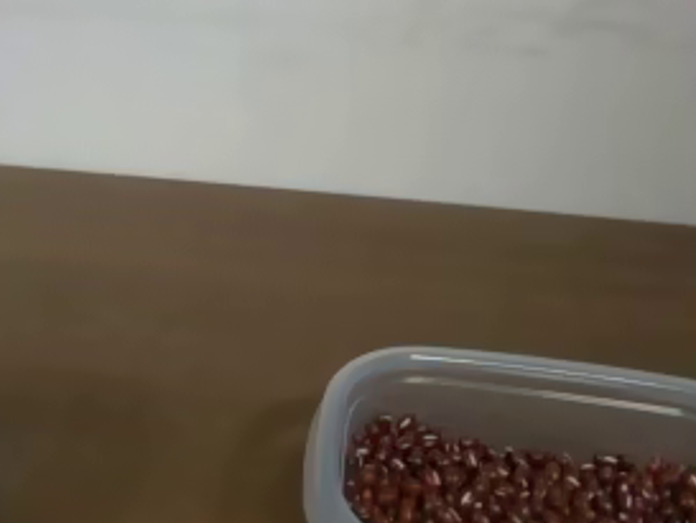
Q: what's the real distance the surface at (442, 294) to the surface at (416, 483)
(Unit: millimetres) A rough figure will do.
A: 235 mm
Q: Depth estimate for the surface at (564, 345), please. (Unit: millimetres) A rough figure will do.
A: 480 mm
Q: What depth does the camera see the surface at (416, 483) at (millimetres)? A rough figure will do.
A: 288 mm
